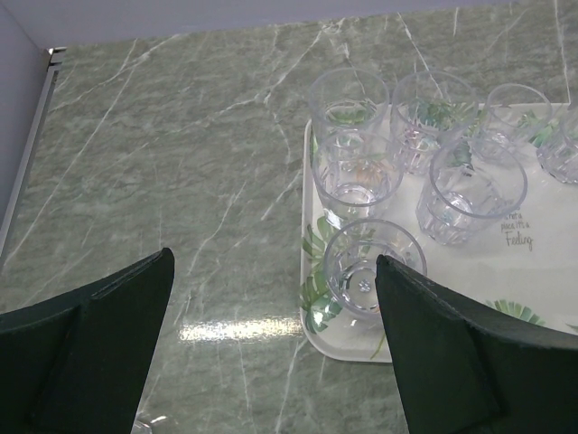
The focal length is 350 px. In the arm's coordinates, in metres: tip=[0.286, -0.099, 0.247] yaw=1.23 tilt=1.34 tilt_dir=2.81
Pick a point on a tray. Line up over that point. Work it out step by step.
Tray: at (518, 268)
Where the gripper would land: (290, 338)
Gap right in the picture ≈ 0.238 m
Gap up in the picture ≈ 0.067 m
Picture right, in the arm's axes = (cos(yaw), sin(yaw)) = (cos(1.23), sin(1.23)) = (0.334, 0.942)
Picture up, in the arm's axes = (-sin(yaw), cos(yaw)) = (-0.942, 0.334)
Move = gap right * picture right + gap up * picture up = 0.238 * (0.334, 0.942) + 0.067 * (-0.942, 0.334) = (0.016, 0.247) m
Target = tip + move = (0.286, -0.099) + (0.016, 0.247) = (0.302, 0.148) m
Distance to move = sqrt(0.016^2 + 0.247^2) = 0.248 m
Lined up before the move (within 0.02 m)? 0.248 >= 0.02, so no
